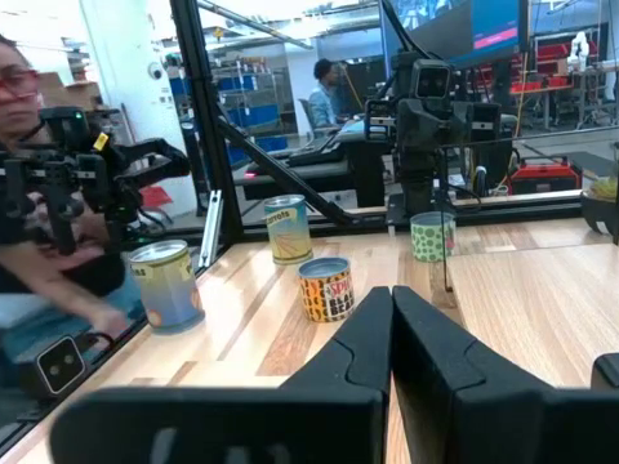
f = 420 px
**Estimate depth: the surface at column 217, row 133. (in cm) Number only.**
79.0

**How far is it from the surface at column 134, row 123 over to the surface at column 427, row 224 in cm? Number only.**
405.5

**How distant is the surface at column 290, row 47 from the surface at column 137, row 276 in cm? Number only.**
432.7

**The surface at column 217, row 133 and the surface at column 288, row 87: distance in cm? Number only.**
390.8

**How far does the surface at column 427, row 224 lie from the point of view of this shot in cm? Number only.**
60.2

**How far away from the viewer does the surface at column 555, row 226 sit in cm? Number only.**
68.7

**Find the depth of the surface at column 137, row 276. (in cm) Number only.**
51.5

